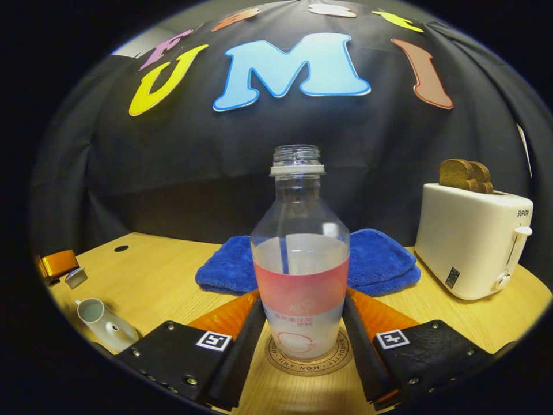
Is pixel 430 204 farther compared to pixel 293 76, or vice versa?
pixel 293 76

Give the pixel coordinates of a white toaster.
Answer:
(471,242)

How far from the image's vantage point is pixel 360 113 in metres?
0.30

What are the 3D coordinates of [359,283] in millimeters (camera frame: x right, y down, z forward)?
(110, 118, 211)

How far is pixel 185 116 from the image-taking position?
38.4cm

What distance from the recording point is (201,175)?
406 millimetres

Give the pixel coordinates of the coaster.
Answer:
[335,360]

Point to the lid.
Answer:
[75,278]

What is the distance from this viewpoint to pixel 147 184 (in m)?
0.47

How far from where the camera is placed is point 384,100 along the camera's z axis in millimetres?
278

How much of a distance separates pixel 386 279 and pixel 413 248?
190 millimetres

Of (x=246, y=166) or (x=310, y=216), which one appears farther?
(x=246, y=166)

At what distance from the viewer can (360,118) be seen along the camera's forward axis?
30.1 cm

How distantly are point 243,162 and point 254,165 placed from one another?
0.03m

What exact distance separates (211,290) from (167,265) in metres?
0.17

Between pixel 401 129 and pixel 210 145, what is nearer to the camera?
pixel 401 129

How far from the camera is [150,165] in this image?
0.45 m

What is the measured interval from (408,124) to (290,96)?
263 mm

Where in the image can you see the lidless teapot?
[102,323]

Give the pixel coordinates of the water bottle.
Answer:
[300,253]

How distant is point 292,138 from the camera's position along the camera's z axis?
13.40 inches

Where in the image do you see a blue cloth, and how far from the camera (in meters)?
(381, 262), 0.228 meters

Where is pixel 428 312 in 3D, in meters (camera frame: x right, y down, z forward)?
(0.186, 0.153, 0.134)
